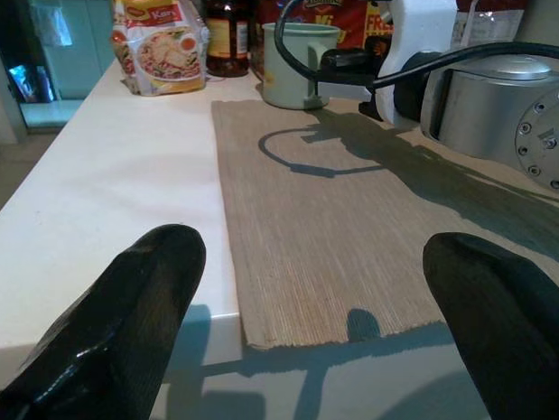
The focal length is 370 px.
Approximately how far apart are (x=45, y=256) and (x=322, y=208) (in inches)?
6.45

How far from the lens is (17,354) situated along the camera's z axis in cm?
15.6

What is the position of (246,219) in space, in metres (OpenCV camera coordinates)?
(-0.020, 0.006, 0.230)

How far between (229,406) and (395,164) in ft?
0.707

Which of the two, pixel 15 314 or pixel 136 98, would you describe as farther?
pixel 136 98

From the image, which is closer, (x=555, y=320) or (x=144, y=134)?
(x=555, y=320)

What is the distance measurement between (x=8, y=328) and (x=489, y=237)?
255 mm

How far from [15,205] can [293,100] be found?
27.3 centimetres

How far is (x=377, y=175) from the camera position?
28.3 centimetres

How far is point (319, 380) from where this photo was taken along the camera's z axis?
0.213 meters

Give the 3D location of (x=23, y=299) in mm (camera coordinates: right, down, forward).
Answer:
(-120, 42, 172)

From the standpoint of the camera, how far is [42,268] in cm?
18.9

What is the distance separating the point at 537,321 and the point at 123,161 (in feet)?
0.963

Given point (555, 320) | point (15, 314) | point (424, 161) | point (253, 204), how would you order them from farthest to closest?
point (424, 161) > point (253, 204) > point (15, 314) > point (555, 320)

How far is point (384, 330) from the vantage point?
0.166 m

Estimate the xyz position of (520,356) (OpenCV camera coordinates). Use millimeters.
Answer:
(43, 26, 64)

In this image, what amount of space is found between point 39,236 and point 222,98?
0.275 meters

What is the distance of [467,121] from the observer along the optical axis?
7.99 inches

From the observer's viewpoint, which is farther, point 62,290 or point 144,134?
point 144,134

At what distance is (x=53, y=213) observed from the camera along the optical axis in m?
0.230

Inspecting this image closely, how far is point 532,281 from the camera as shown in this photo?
0.222ft

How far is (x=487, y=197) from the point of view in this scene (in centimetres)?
26.1

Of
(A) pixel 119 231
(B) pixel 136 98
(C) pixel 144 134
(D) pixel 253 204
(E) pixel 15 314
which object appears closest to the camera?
(E) pixel 15 314
